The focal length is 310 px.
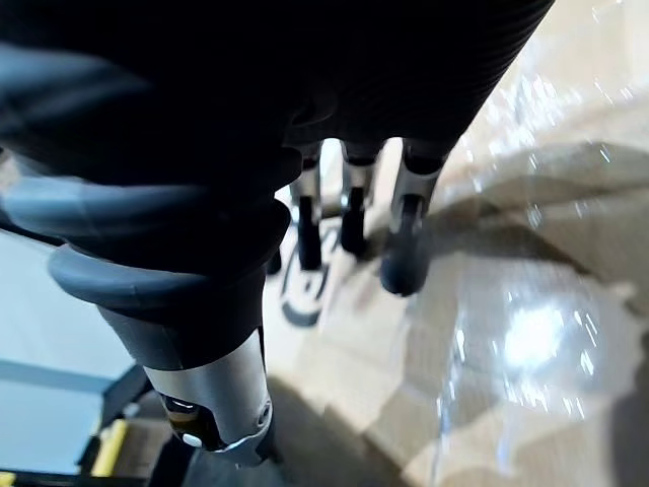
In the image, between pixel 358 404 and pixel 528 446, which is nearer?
pixel 528 446

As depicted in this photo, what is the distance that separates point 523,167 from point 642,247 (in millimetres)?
43

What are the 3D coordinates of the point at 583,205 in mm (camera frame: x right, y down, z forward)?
(80, -15, 92)

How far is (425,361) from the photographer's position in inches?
4.20

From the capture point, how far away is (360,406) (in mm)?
117

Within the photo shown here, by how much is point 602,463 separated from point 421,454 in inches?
1.80

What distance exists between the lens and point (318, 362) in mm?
140

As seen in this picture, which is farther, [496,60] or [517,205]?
[517,205]

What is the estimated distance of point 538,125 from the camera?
11.0cm

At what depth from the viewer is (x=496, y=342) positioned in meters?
0.094

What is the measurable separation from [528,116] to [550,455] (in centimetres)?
11.0

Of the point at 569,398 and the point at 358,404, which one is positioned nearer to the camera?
the point at 569,398

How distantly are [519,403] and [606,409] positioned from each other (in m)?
0.019

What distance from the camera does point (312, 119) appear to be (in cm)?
6.7

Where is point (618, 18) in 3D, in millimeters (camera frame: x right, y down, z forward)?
(105, -82, 101)

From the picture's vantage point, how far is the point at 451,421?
0.308ft

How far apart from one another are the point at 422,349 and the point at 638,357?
55 mm

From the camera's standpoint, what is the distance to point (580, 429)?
0.074m

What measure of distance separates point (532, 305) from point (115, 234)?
4.24 inches

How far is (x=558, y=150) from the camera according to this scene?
102 millimetres

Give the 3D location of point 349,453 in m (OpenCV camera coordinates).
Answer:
(0.012, 0.073, 0.113)
